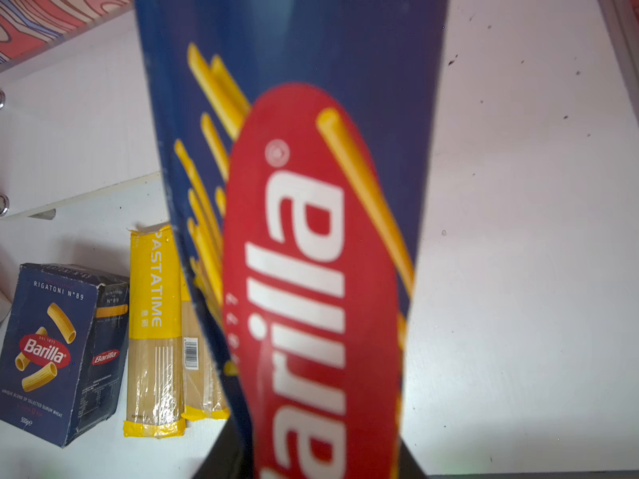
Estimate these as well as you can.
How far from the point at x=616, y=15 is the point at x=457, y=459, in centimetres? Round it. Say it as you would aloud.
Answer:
forty-nine centimetres
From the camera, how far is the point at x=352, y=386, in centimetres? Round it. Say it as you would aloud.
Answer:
five centimetres
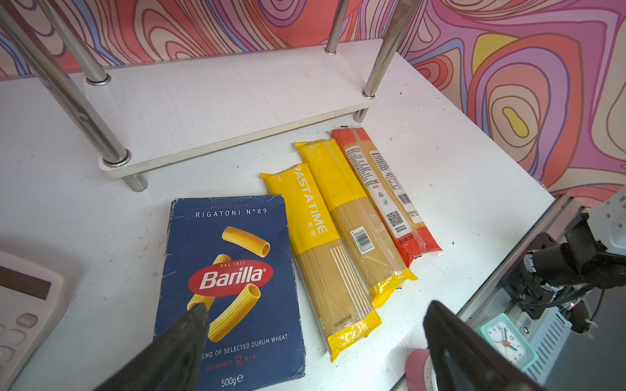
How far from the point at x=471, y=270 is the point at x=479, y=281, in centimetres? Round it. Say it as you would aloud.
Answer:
two centimetres
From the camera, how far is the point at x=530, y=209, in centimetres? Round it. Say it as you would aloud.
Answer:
fifty-one centimetres
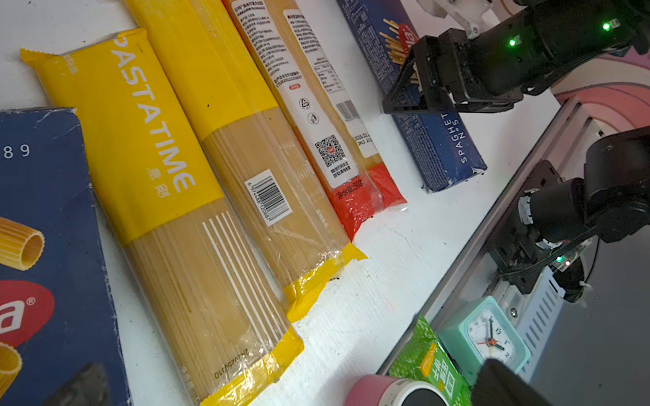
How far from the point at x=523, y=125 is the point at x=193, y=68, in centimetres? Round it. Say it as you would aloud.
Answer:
forty-eight centimetres
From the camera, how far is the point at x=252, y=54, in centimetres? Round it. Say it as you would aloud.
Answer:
thirty-four centimetres
